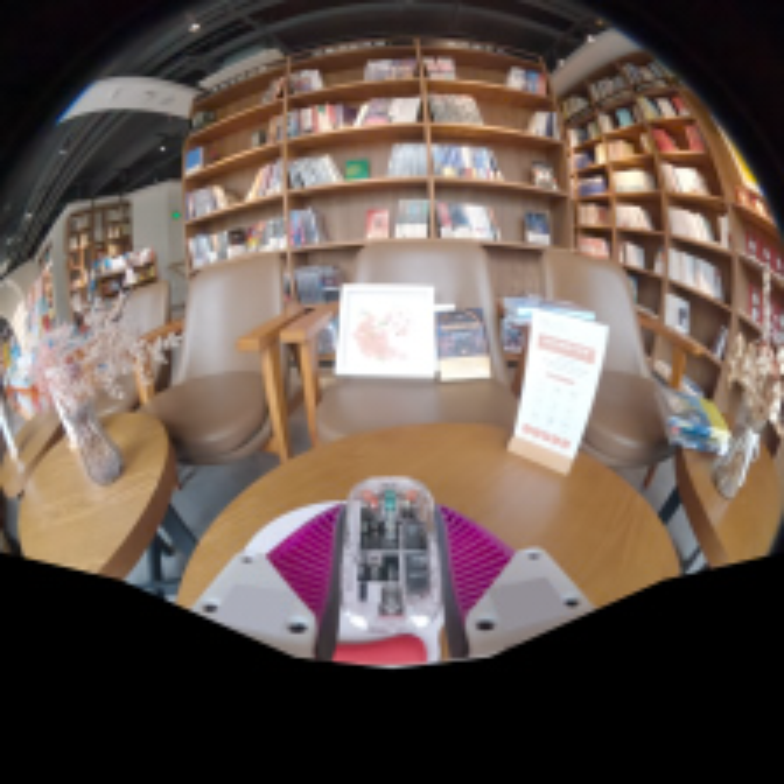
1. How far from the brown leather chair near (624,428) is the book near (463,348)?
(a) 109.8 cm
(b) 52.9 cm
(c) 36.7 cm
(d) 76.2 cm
(b)
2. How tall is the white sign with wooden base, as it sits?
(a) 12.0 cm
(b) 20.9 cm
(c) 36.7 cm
(b)
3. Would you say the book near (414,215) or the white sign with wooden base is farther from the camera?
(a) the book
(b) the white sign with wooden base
(a)
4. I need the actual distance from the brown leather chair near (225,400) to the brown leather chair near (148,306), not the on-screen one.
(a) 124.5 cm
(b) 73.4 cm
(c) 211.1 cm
(b)
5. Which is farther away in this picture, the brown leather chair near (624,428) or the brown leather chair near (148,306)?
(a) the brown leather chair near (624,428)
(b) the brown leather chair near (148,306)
(b)
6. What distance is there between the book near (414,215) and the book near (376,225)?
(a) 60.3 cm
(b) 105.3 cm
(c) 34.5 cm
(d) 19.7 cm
(c)
